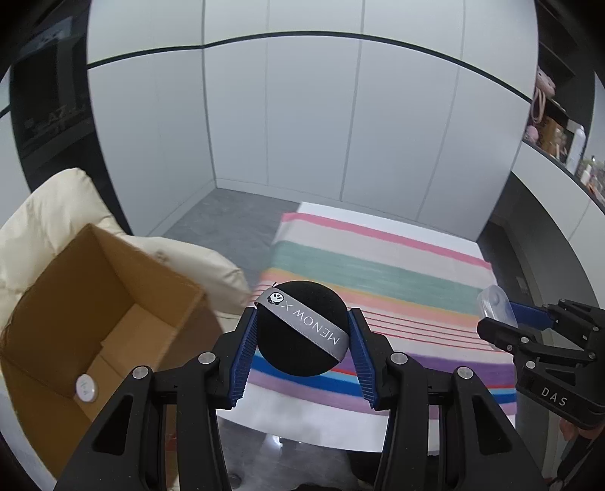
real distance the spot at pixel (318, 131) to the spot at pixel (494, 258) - 140.9 cm.
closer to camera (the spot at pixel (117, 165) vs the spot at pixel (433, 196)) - The spot at pixel (117, 165).
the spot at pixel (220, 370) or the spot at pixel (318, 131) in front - The spot at pixel (220, 370).
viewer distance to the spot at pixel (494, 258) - 119.0 cm.
